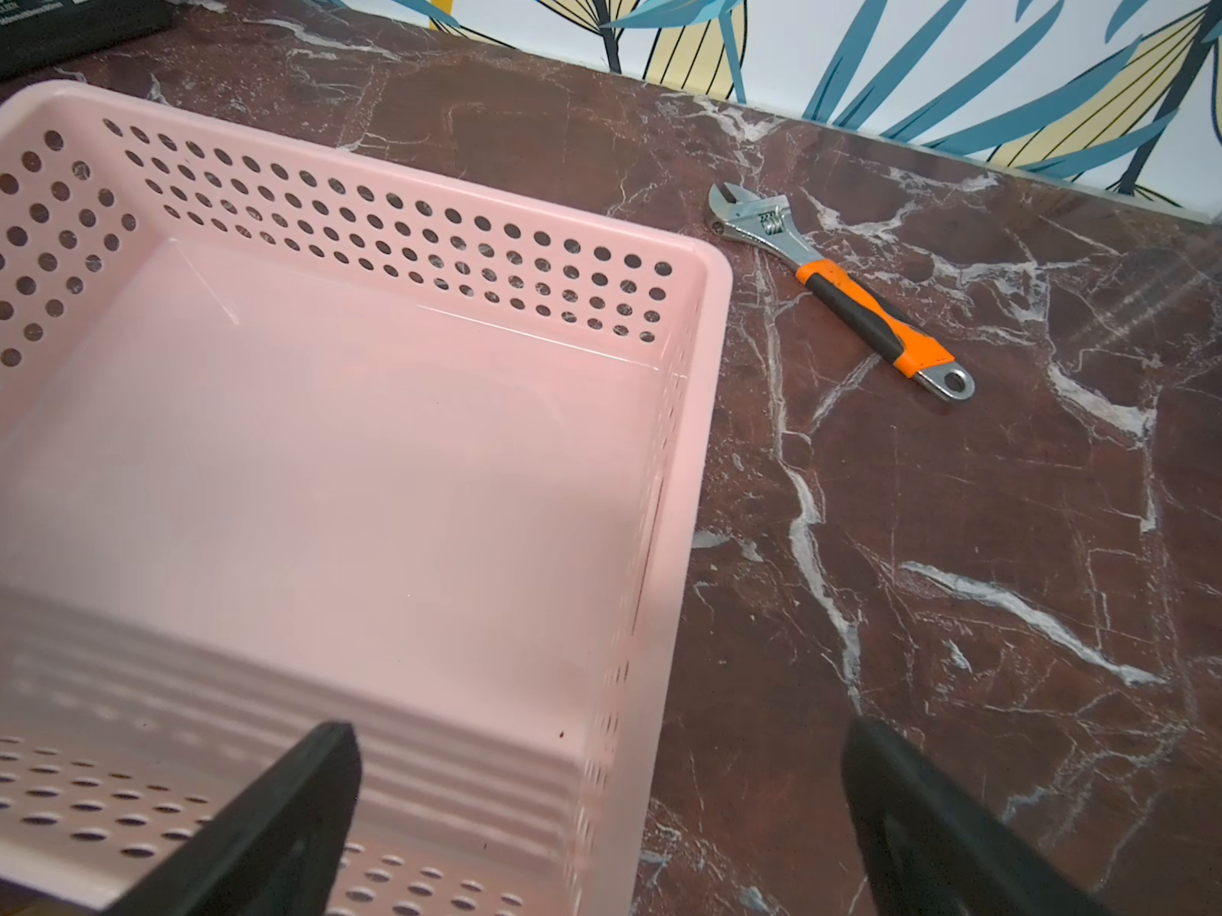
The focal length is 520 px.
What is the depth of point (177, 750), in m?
0.209
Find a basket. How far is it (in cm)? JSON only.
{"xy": [293, 435], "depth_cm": 26.7}
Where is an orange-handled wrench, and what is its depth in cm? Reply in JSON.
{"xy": [747, 218], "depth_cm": 34.3}
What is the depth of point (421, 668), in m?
0.228
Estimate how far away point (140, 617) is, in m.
0.228
